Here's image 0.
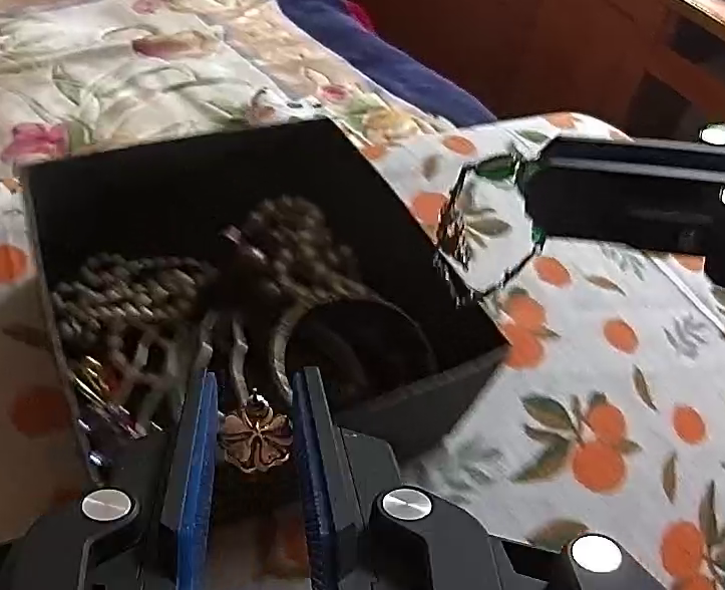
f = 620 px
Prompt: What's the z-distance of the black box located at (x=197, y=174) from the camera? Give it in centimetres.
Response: Depth: 22.8 centimeters.

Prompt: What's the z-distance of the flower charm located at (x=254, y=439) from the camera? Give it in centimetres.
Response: I'd say 12.4 centimeters.

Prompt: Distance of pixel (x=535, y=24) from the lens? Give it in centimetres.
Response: 133.5 centimeters, roughly.

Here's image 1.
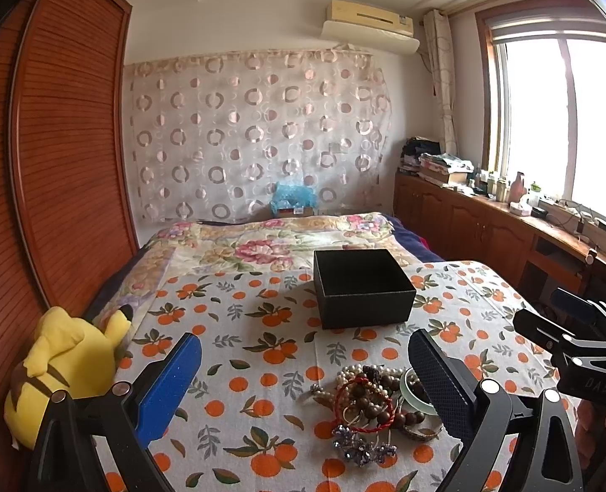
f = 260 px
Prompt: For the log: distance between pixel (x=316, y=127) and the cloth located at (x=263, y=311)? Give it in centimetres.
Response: Straight line: 198.9 centimeters.

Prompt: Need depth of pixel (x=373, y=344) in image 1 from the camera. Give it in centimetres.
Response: Somewhere near 30.6 centimeters.

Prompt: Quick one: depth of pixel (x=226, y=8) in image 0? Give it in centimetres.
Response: Maybe 108.1 centimeters.

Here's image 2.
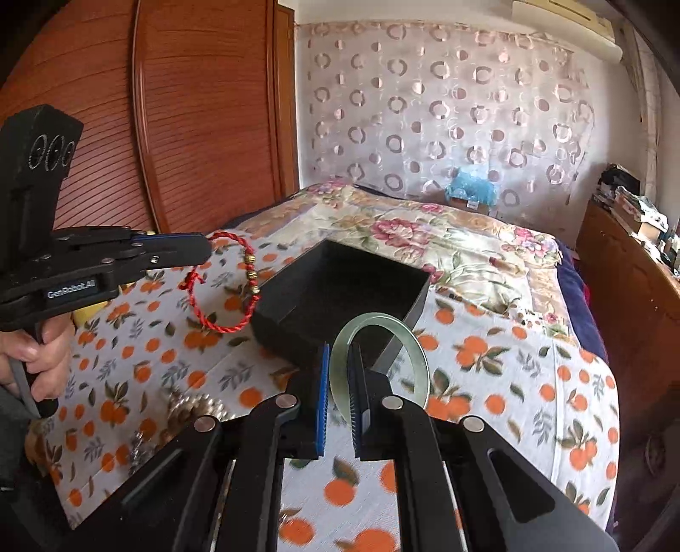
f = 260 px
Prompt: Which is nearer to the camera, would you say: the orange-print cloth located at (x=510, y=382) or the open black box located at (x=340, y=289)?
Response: the orange-print cloth

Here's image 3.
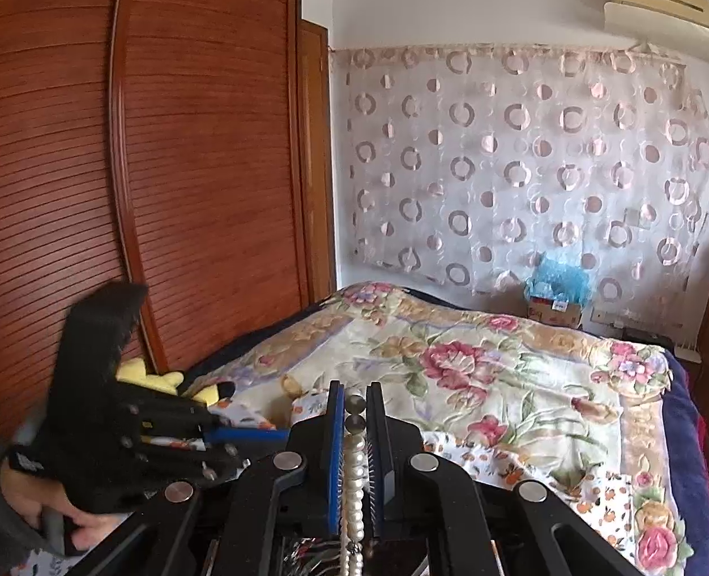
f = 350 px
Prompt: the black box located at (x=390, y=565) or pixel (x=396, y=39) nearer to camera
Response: The black box located at (x=390, y=565), it seems.

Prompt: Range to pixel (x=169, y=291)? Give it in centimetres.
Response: Maybe 92.8 centimeters.

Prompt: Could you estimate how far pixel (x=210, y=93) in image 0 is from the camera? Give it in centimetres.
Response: 84.9 centimeters, roughly.

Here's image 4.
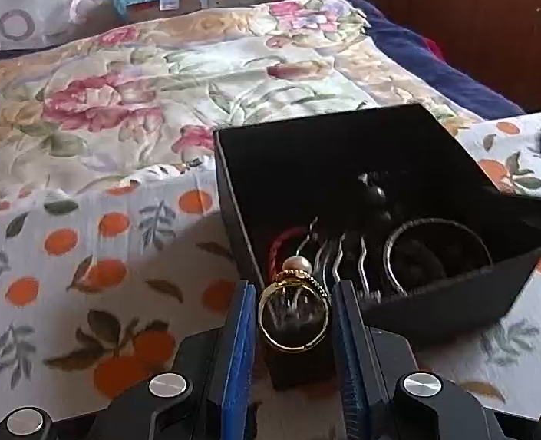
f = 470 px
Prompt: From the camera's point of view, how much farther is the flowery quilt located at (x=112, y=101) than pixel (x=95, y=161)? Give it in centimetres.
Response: I'd say 17.2 centimeters.

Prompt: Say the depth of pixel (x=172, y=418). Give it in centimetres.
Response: It's roughly 7.8 centimeters from the lens.

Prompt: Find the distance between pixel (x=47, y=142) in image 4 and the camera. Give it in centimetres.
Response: 85.0 centimeters, roughly.

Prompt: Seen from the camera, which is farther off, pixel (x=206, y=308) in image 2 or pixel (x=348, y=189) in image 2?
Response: Looks like pixel (x=348, y=189) in image 2.

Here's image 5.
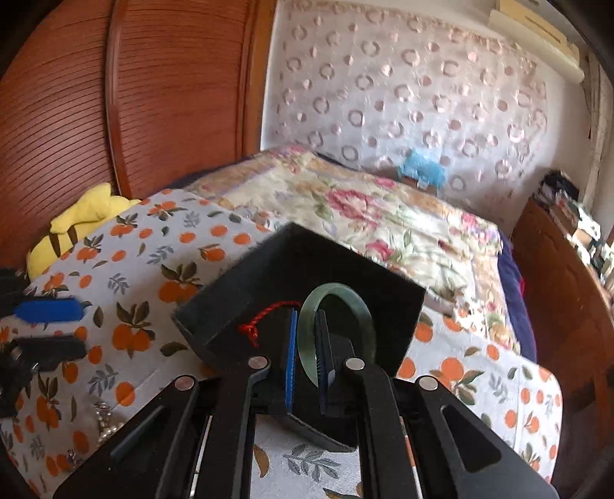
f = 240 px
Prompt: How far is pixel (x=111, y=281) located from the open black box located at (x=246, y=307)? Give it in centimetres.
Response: Roughly 16.5 centimeters.

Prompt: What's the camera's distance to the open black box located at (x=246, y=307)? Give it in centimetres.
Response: Maybe 19.2 centimeters.

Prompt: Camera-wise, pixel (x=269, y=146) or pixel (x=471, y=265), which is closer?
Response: It's pixel (x=471, y=265).

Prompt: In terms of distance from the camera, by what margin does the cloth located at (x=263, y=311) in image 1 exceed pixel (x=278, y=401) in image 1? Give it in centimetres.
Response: Depth difference is 13.7 centimeters.

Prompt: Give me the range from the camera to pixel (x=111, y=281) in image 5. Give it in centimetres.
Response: It's 19.5 centimeters away.

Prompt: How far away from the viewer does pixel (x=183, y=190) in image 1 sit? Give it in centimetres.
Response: It's about 198.9 centimeters away.

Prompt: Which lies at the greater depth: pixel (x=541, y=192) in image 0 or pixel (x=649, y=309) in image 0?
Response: It's pixel (x=649, y=309) in image 0.

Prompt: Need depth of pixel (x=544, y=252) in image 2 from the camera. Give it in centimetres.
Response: It's roughly 93.7 centimeters from the lens.

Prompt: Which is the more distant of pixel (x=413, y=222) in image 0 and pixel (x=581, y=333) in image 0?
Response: Pixel (x=581, y=333) in image 0 sits farther back.

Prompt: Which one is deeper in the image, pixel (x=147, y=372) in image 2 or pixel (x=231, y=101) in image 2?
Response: It would be pixel (x=231, y=101) in image 2.

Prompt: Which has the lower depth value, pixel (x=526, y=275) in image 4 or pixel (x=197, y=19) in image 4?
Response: Should be pixel (x=526, y=275) in image 4.

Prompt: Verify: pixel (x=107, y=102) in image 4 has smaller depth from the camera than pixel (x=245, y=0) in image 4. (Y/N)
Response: Y.

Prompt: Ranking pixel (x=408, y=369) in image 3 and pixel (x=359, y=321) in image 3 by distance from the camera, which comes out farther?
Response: Pixel (x=359, y=321) in image 3 sits farther back.

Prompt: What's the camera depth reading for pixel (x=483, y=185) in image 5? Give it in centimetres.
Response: The camera is 141.1 centimeters from pixel (x=483, y=185) in image 5.

